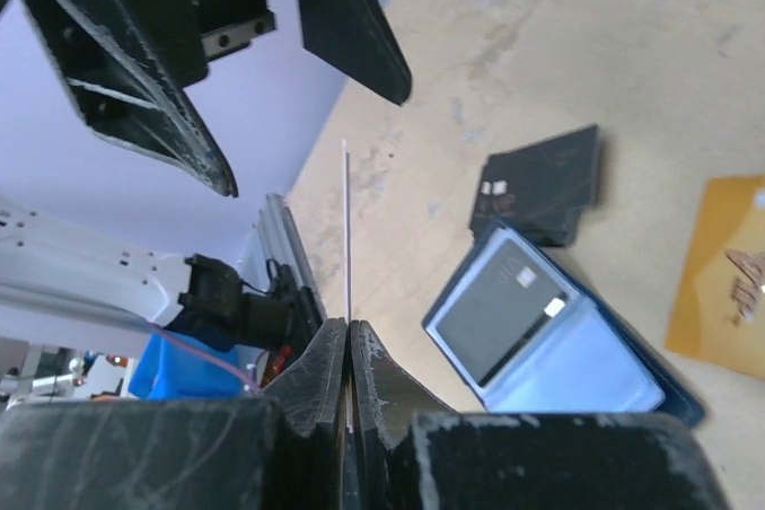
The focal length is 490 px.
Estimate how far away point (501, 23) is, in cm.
42.5
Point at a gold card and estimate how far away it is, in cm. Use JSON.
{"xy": [750, 296], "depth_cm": 20.5}
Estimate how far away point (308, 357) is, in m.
0.106
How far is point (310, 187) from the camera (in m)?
0.697
